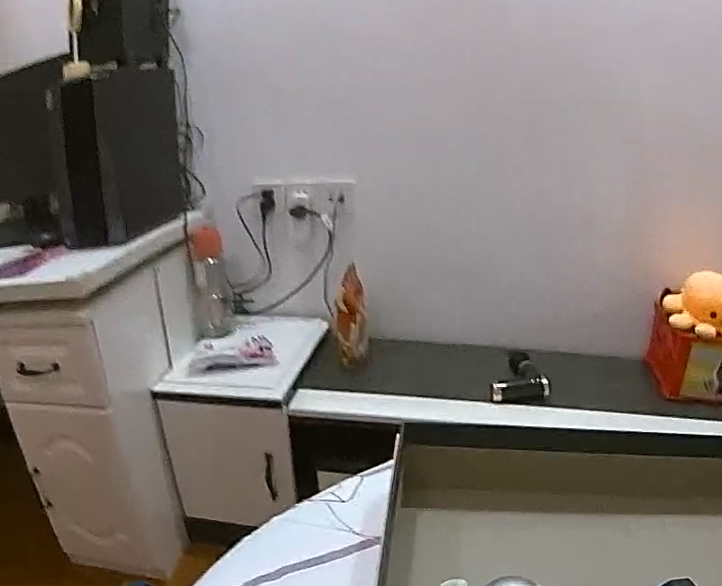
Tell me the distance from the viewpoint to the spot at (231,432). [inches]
Around 45.1 inches.
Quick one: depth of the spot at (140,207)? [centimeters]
Around 118.0 centimeters.
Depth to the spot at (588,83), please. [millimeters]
Around 1166 millimeters.
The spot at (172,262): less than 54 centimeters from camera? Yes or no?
No.
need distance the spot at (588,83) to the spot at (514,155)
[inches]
Around 9.6 inches.
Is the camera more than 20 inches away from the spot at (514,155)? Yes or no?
Yes.
